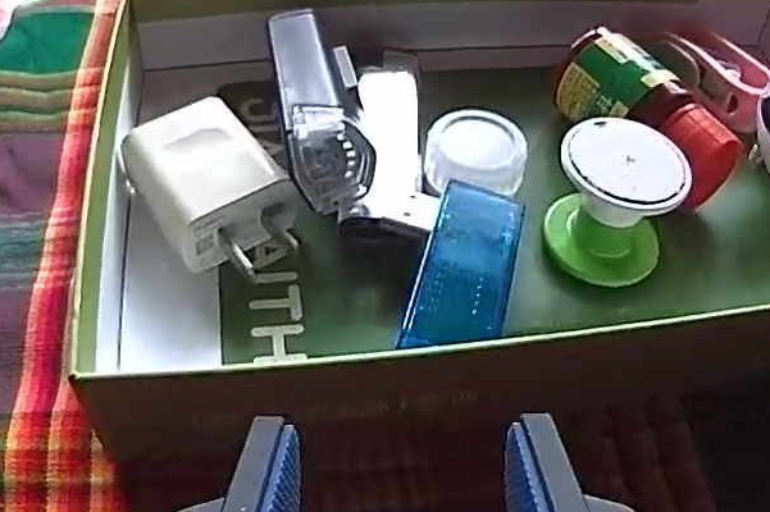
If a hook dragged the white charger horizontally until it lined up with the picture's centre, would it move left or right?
Right.
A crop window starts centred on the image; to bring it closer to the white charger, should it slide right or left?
Left.
